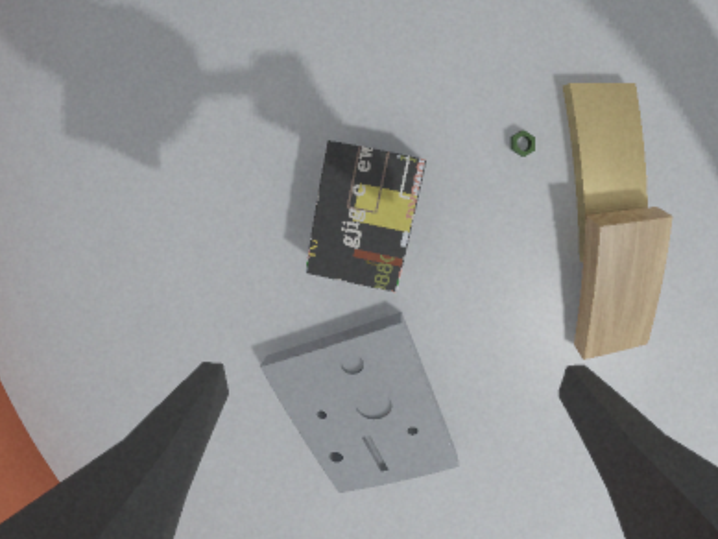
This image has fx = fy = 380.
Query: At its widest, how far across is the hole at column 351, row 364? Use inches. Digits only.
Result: 0.6
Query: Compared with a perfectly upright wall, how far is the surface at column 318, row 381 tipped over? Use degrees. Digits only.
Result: 90
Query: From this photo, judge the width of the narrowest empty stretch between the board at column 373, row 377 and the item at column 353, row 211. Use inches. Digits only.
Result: 0.9
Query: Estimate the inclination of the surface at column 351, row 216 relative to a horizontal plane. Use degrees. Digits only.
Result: 0
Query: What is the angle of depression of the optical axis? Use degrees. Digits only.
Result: 72
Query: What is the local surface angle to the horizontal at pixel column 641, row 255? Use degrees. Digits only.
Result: 10
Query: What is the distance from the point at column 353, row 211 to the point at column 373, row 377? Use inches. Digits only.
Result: 4.0
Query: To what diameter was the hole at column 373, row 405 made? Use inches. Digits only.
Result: 0.9
